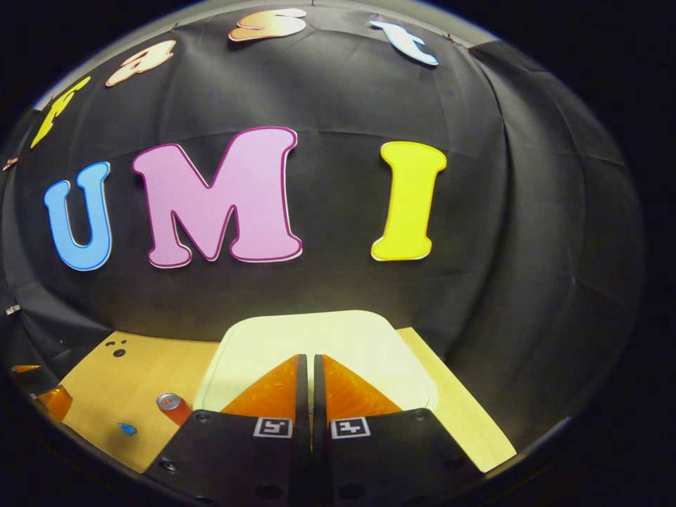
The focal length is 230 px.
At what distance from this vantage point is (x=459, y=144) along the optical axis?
1.405 ft

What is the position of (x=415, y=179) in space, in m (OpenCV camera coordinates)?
(0.168, -0.176, 0.438)

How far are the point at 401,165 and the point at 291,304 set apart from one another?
0.43m

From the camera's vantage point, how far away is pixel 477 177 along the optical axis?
468 mm

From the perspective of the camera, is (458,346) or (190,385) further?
(458,346)

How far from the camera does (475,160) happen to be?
450mm

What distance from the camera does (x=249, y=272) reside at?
1.493 ft

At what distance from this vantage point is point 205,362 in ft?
1.64

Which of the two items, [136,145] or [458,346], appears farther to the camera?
[458,346]

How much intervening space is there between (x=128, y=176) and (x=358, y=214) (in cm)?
51.4

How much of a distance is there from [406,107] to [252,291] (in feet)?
1.93

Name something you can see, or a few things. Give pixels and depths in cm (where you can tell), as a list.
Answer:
- lid (351, 339): 23.0 cm
- can (172, 406): 22.1 cm
- table (140, 373): 36.4 cm
- blue wad (127, 427)

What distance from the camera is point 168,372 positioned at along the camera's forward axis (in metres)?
0.41

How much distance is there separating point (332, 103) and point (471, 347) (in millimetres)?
900

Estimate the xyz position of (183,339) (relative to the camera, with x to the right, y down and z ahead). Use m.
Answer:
(-0.492, 0.318, 0.555)

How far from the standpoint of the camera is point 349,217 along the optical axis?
1.478 ft

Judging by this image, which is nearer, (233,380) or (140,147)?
(233,380)

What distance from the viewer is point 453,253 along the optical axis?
0.55 meters
